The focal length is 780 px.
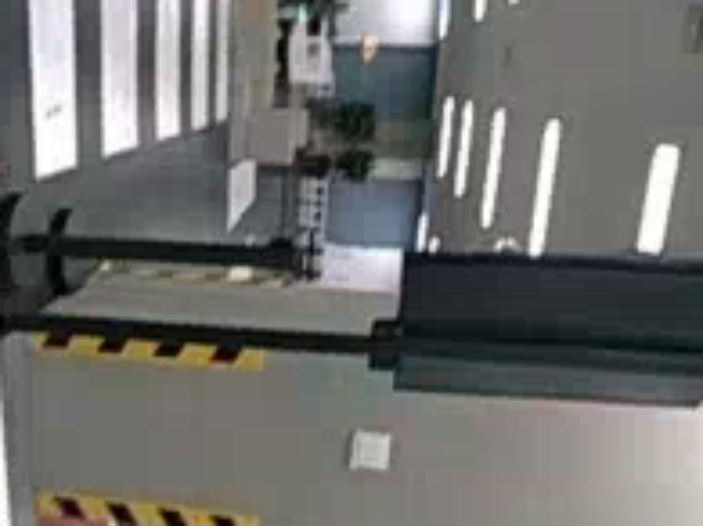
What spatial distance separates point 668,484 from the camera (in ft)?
8.476

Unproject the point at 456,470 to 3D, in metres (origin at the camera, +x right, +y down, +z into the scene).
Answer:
(0.335, 0.683, 2.570)

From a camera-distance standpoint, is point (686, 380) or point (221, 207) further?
point (221, 207)

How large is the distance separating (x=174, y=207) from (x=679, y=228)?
9.115 ft

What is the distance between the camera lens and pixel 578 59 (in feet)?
20.518

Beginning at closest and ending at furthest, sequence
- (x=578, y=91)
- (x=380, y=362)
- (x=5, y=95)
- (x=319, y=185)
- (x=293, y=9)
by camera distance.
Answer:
(x=380, y=362)
(x=5, y=95)
(x=578, y=91)
(x=293, y=9)
(x=319, y=185)

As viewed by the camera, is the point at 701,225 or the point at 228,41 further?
the point at 228,41

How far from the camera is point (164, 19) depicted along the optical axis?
413.1cm

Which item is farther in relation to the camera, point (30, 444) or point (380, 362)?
point (30, 444)

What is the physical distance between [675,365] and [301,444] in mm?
1255

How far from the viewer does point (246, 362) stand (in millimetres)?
2502

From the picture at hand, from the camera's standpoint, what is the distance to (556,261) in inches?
70.61

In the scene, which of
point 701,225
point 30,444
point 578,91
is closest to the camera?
point 30,444

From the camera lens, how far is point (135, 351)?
2.492 meters

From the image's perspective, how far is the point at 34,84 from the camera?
2.467 metres

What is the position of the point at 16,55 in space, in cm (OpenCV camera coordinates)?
(-102.7, -63.6, 232.9)

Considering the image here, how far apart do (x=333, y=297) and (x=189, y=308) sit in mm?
611

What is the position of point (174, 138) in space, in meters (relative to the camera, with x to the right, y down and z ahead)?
(-1.055, -0.734, 4.599)

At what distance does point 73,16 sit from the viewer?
110.14 inches

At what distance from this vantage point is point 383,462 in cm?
256.7

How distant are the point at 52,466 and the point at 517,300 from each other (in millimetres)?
1721

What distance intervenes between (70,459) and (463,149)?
847.8 centimetres

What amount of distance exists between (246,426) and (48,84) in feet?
4.413
